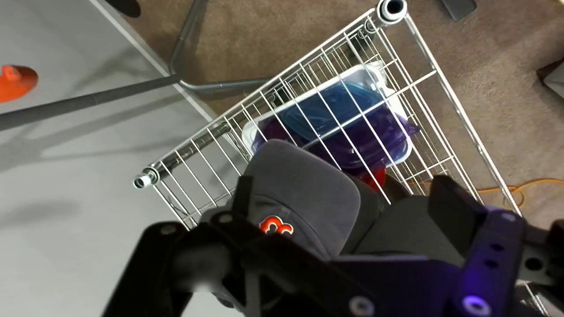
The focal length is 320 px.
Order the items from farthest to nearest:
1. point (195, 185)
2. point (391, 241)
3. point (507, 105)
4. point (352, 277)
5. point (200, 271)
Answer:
point (507, 105) > point (195, 185) > point (391, 241) > point (200, 271) > point (352, 277)

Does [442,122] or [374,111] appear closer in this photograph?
[374,111]

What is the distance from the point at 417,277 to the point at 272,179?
30.4cm

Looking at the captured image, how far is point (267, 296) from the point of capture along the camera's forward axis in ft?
0.333

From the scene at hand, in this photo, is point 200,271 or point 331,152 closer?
point 200,271

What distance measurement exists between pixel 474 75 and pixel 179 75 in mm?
1075

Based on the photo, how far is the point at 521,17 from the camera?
1.121m

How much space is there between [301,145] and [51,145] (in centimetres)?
59.7

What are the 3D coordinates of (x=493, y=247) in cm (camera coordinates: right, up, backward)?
(6.0, -2.5, -9.2)

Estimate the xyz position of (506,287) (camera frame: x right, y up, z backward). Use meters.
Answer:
(0.051, -0.030, -0.074)

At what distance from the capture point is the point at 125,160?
899 millimetres

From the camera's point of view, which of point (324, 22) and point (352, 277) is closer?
point (352, 277)

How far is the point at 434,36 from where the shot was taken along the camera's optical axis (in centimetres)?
119.7

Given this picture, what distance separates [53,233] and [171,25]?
0.988 meters

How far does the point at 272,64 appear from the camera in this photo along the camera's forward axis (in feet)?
4.343

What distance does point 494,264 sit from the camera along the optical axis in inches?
3.36

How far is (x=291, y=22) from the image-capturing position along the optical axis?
125.4 cm

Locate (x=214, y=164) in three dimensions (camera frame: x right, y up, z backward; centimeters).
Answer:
(-25.6, -1.8, -118.7)

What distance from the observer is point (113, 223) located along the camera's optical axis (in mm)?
753

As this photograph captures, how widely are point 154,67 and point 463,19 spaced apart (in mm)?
1199

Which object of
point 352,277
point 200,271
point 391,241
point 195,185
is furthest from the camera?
point 195,185

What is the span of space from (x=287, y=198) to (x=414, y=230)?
15.8 centimetres

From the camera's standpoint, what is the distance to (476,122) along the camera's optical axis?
50.17 inches
